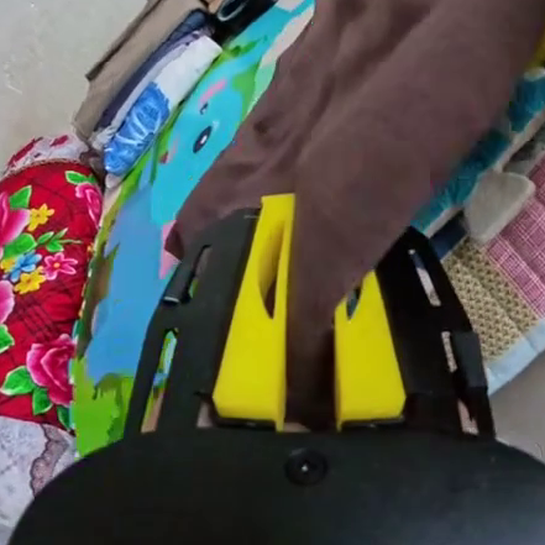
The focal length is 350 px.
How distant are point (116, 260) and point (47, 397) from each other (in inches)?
12.35

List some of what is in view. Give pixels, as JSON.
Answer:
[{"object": "dark brown long sleeve", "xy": [410, 69]}]

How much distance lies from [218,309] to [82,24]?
4.676 feet

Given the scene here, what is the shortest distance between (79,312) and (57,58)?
3.246 ft

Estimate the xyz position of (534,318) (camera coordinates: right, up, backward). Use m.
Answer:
(0.186, -0.043, -0.207)

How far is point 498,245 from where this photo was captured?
0.21m

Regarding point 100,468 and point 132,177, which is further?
point 132,177

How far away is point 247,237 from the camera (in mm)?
101

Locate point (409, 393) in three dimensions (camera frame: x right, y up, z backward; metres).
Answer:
(0.027, -0.026, -0.067)

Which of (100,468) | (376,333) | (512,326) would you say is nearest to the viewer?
(100,468)

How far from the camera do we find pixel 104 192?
1.14 meters

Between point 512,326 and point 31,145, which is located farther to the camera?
point 31,145

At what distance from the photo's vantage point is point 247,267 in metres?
0.09

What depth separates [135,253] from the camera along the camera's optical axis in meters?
0.64

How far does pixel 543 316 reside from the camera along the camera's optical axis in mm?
205

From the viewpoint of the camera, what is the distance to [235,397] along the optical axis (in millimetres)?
70

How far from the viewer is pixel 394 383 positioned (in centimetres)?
6.8

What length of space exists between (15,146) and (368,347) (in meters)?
1.71
